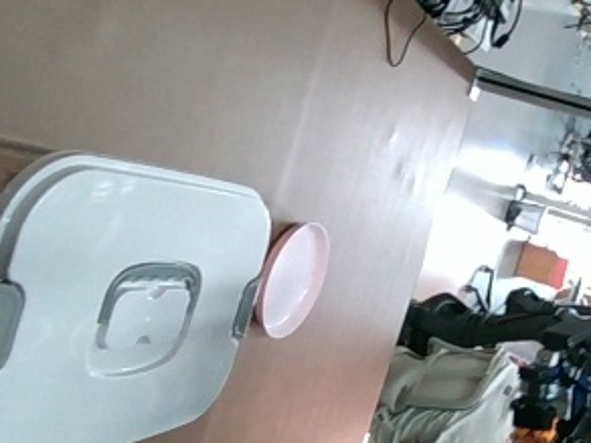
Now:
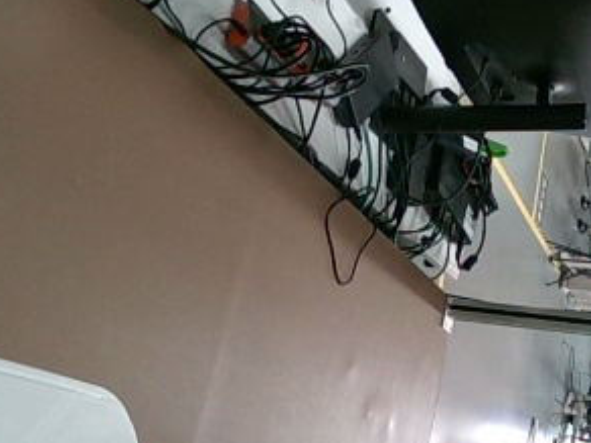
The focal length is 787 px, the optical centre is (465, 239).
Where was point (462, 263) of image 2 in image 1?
[495, 41]
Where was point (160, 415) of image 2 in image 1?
[256, 178]
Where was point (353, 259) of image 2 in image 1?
[404, 43]
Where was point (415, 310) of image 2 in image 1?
[449, 83]
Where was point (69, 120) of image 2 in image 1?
out of view
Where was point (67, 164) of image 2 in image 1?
out of view
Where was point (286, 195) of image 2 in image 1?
out of view
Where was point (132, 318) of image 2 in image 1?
[241, 106]
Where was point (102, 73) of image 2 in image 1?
out of view
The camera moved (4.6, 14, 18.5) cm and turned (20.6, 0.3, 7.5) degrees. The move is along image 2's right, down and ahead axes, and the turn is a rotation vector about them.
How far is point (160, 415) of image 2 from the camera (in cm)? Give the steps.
Match in image 1: (256, 178)
Lens distortion: small
With the camera's turn undone = (256, 178) rotated by (-20.6, -0.3, -7.5) degrees = (255, 497)
Shift in x = 255 − 160 = 95 px
Pixels from centre = 255 − 465 = -210 px
Depth = (focal length × move right − pixels from centre × move ahead) / shift = (787 × 4.6 − (-210) × 18.5) / 95 = (3620.2 − (-3885)) / 95 = 7505.2 / 95 = 79.0 cm
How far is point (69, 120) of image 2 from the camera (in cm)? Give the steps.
Match in image 1: out of view, so can't triangulate
Estimated depth ≈ 65.1 cm
